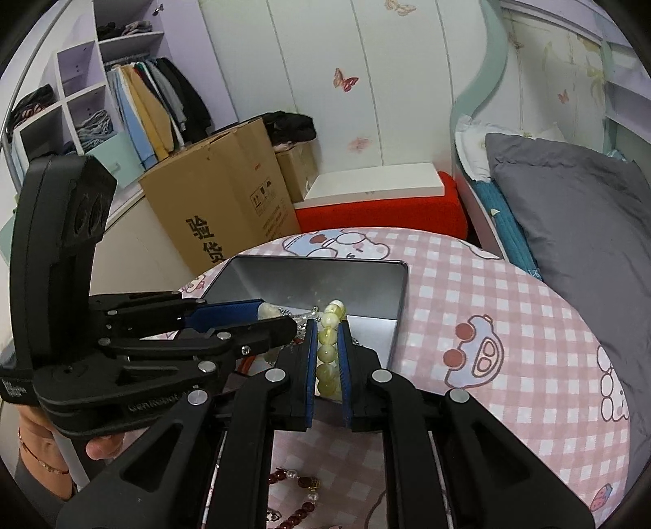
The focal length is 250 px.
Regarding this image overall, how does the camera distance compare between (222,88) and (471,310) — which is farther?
(222,88)

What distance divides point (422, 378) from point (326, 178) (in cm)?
123.5

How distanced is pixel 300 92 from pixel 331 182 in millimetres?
507

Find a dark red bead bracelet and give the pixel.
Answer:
(309, 506)

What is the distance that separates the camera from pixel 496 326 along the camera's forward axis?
163 millimetres

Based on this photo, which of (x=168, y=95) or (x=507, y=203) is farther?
(x=168, y=95)

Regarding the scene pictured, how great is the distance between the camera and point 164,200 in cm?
76.2

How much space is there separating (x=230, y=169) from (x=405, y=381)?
0.744 meters

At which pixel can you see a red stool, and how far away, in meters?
(383, 216), 1.041 meters

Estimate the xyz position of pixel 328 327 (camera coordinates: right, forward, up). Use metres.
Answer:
(0.002, 0.123, -0.031)

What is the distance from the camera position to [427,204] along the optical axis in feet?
3.153

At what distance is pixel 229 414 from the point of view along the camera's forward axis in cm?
6.5

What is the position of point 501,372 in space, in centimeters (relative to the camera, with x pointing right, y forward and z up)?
(12.7, 13.6, -7.7)

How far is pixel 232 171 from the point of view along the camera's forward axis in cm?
67.8

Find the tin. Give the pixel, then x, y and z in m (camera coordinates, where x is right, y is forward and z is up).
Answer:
(366,269), at (0.028, 0.164, -0.002)

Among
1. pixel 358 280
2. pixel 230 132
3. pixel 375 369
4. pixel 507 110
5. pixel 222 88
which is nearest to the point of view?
pixel 375 369

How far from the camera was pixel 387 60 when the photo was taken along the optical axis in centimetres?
84.6

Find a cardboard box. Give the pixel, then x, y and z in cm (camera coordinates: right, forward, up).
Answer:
(220, 204), at (-33.0, 73.2, 19.4)

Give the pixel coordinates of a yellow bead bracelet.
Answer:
(328, 358)

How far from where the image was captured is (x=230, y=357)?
0.099 m

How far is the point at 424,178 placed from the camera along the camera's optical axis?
1021 millimetres

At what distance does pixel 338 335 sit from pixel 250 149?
81.7cm
